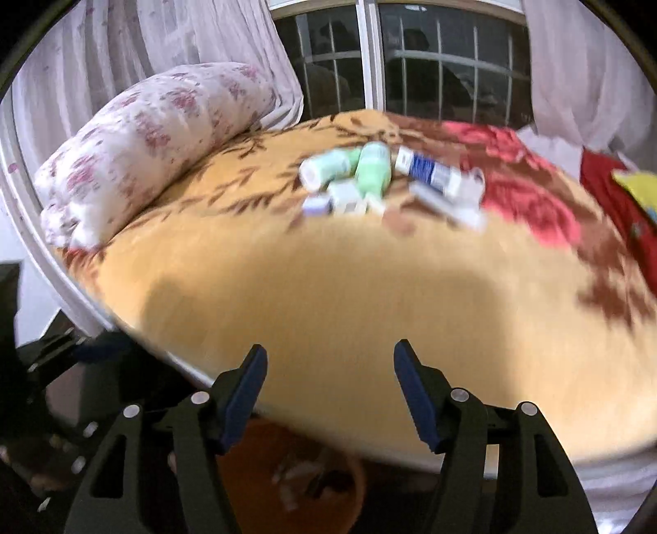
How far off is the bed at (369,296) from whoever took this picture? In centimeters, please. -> I'd estimate 17.4 cm.
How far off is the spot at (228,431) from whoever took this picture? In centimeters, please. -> I'd estimate 6.3 cm.
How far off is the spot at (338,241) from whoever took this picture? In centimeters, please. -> I'd estimate 23.1 cm.
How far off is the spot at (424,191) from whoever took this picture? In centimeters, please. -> I'd estimate 29.1 cm.
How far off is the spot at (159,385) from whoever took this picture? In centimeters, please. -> I'd estimate 26.7 cm.
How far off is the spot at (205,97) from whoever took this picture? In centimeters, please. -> I'd estimate 40.1 cm.
